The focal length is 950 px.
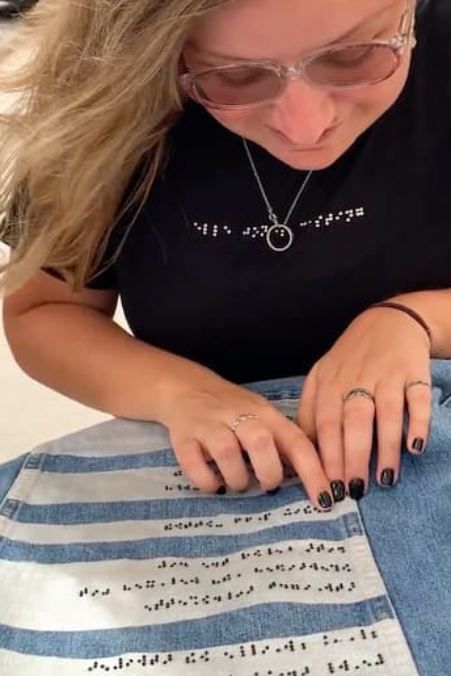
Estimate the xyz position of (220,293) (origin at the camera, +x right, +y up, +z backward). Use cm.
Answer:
(0, 4, -94)

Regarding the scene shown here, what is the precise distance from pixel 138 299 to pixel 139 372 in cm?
10

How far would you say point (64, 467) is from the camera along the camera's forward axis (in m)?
0.81

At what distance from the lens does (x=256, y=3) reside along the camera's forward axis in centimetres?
69

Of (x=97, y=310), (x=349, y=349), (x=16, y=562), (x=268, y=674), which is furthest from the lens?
(x=97, y=310)

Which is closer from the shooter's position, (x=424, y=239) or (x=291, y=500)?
(x=291, y=500)

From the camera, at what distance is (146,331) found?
1.01 m

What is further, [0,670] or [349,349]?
[349,349]

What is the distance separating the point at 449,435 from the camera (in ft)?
2.40

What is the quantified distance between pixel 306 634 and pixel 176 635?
0.27 ft

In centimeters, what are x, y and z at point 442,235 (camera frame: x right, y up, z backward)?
(22, 10, -95)

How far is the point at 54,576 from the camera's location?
685mm

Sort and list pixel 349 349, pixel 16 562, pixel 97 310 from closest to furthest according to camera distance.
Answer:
pixel 16 562
pixel 349 349
pixel 97 310

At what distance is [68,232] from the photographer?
91 cm

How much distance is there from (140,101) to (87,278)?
0.77 feet

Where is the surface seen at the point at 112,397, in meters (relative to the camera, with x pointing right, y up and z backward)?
(-0.11, -0.06, -0.92)

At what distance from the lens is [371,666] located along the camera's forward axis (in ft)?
1.89

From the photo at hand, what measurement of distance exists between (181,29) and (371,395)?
0.32 meters

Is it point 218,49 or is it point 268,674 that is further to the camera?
point 218,49

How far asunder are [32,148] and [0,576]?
15.0 inches

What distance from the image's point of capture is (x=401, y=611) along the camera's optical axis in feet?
2.02

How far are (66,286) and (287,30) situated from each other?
428 millimetres

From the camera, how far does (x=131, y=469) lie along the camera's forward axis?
81cm
